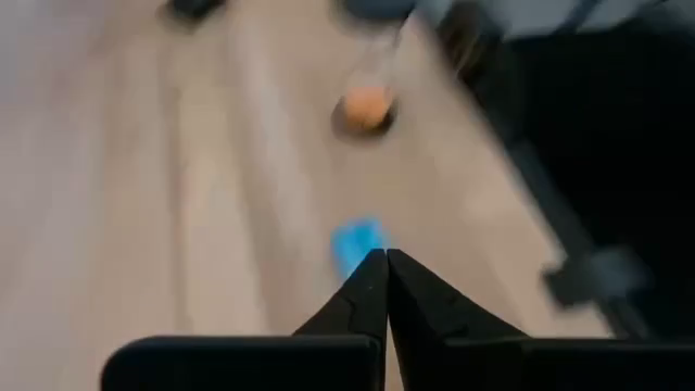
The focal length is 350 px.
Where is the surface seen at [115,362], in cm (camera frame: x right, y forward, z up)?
(-2.4, 3.6, -1.7)

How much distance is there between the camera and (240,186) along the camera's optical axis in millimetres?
240

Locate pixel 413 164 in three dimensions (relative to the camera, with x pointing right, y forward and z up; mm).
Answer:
(44, 248, 24)

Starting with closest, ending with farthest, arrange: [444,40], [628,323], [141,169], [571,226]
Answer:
[628,323] < [571,226] < [141,169] < [444,40]

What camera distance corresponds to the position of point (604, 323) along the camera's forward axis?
7.65 inches

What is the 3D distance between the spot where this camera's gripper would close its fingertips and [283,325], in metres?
0.111

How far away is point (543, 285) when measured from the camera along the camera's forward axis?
0.206 m

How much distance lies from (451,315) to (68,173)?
0.937ft

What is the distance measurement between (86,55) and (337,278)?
29.8 centimetres

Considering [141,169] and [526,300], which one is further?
[141,169]

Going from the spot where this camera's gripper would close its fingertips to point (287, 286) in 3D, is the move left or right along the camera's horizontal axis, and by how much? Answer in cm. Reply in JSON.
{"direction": "left", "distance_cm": 4.7}

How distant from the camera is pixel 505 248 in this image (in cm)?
21.8

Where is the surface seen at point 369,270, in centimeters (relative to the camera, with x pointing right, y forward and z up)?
(0.5, 8.8, -1.8)

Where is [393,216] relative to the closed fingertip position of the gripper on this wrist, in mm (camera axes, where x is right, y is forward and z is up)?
(18, 119, 8)

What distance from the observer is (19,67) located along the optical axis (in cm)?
29.8

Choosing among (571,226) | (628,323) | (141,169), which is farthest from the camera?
(141,169)

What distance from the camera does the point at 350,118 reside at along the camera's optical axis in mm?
254

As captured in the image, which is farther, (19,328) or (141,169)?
(141,169)

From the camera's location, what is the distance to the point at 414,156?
251 mm

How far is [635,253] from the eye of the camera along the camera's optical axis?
0.213 m

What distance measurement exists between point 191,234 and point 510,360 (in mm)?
220

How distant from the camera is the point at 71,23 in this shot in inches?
12.85

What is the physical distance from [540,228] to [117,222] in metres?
0.273

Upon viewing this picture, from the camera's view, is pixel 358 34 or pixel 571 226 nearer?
pixel 571 226

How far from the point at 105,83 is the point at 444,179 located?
284 mm

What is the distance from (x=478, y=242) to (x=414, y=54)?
17.4 cm

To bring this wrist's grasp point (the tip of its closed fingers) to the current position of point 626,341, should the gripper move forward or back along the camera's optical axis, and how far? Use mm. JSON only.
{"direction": "back", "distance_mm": 74}
